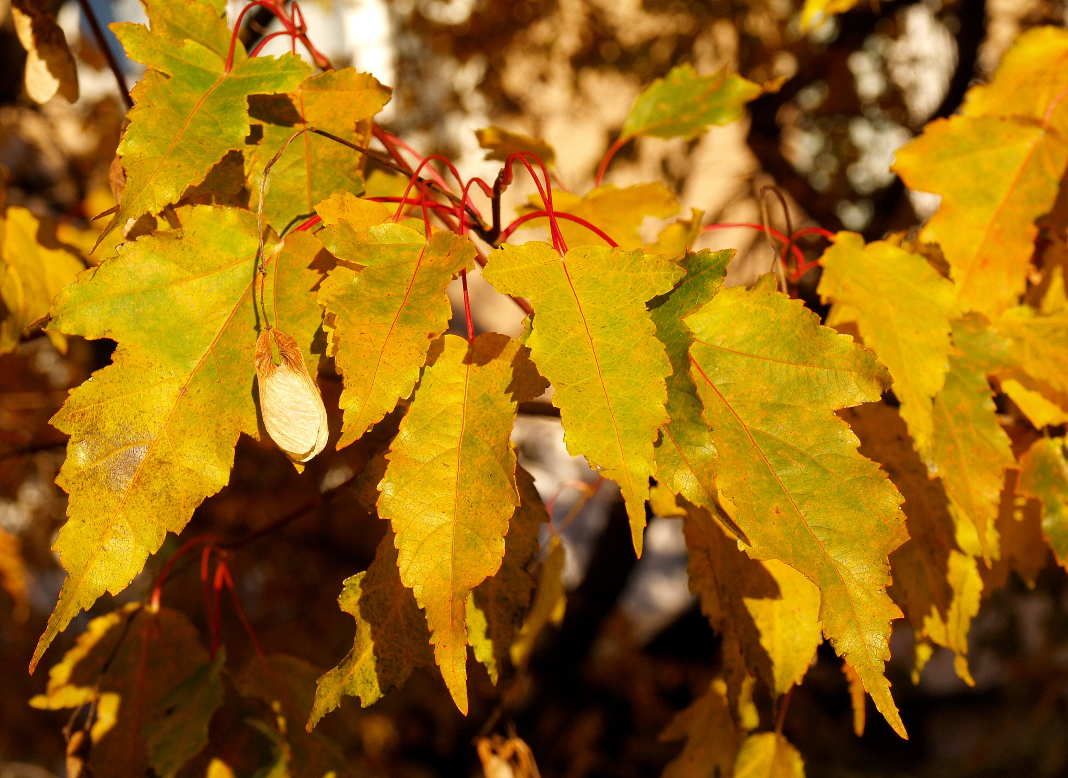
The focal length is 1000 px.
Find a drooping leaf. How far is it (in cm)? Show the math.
Position in the image: (804, 460)
Opposite edges: (737, 287), (904, 732)
Apparent size = √((904 - 737)² + (732 - 287)²) = 475 px
True size ≈ 8.2 cm
Distance from the camera = focal length · true size / apparent size = 1000 · 8.2 / 475 = 17.3 cm
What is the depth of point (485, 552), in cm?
16.7
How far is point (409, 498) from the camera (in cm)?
16.7
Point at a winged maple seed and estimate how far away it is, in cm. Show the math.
Position in the image: (290, 398)
Opposite edges: (269, 330), (308, 459)
Apparent size = √((308 - 269)² + (459 - 330)²) = 135 px
True size ≈ 2.3 cm
Distance from the camera = focal length · true size / apparent size = 1000 · 2.3 / 135 = 17.0 cm
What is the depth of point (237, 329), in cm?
18.2
